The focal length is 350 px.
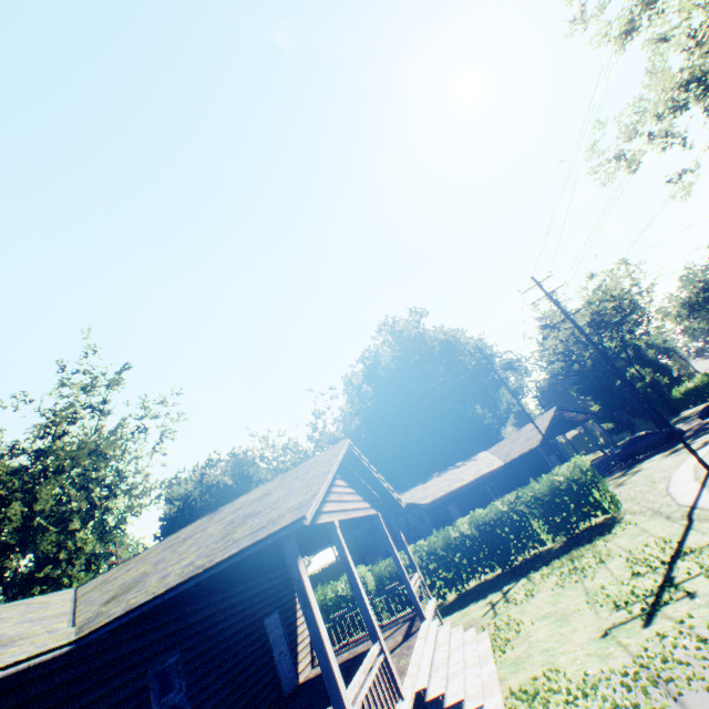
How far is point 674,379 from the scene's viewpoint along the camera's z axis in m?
62.8

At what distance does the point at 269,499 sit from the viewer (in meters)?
8.43

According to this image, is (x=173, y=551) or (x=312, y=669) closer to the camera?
(x=173, y=551)

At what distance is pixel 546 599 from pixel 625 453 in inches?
926

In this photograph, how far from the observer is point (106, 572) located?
1187 cm

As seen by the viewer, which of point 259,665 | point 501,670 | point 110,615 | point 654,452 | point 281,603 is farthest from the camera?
point 654,452

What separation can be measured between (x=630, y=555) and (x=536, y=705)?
6841mm

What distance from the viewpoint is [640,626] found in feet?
24.0

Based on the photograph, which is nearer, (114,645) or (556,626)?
(114,645)

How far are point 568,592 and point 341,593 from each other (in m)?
10.8

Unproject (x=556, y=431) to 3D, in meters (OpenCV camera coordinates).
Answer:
(18.45, 7.02, 32.34)

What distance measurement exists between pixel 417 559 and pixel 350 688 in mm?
13182

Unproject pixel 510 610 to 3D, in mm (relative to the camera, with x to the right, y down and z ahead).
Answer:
(5156, 8495, 11742)

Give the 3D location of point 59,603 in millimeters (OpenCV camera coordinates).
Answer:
(-7814, 6583, 9383)

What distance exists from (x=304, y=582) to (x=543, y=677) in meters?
5.86

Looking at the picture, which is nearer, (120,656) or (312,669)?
(120,656)

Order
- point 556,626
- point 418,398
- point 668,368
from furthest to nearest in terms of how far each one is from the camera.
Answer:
1. point 668,368
2. point 418,398
3. point 556,626

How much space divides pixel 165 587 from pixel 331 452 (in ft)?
17.3

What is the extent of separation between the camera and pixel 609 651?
7.03 meters

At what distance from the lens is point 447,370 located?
5634 cm

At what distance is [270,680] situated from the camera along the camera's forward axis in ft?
35.8

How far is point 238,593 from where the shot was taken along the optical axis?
38.1 feet

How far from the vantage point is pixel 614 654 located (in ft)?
22.6
